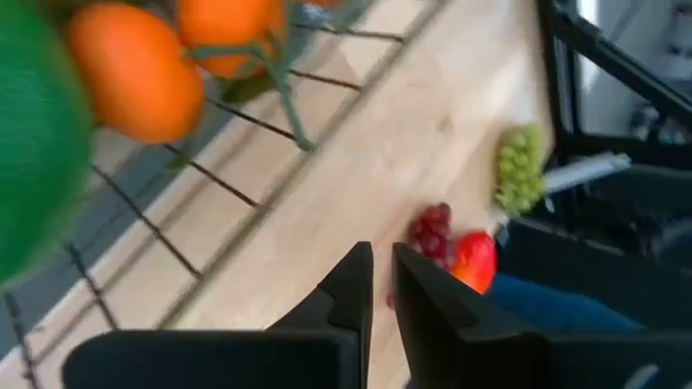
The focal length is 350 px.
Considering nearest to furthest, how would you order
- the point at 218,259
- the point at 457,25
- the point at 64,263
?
the point at 64,263
the point at 218,259
the point at 457,25

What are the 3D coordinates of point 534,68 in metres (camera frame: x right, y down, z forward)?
(0.257, -0.179, 0.480)

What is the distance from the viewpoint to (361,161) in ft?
1.025

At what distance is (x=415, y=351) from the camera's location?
0.080 m

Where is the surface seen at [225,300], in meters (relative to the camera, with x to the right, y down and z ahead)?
(-0.092, 0.077, 0.259)

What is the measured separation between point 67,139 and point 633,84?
0.573 metres

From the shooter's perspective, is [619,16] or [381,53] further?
[619,16]

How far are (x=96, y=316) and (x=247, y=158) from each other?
0.130 m

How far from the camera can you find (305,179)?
0.277 m

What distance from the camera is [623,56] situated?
0.430 m

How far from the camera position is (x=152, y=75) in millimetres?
108

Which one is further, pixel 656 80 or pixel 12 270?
pixel 656 80

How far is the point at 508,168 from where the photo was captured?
461 millimetres

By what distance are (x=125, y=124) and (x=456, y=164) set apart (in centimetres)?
36.3

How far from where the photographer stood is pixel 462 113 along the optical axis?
1.294ft

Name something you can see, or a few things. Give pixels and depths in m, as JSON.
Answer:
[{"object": "green fruit", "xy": [32, 142], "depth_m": 0.079}]

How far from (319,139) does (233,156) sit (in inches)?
2.80

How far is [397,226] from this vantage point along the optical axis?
372 mm
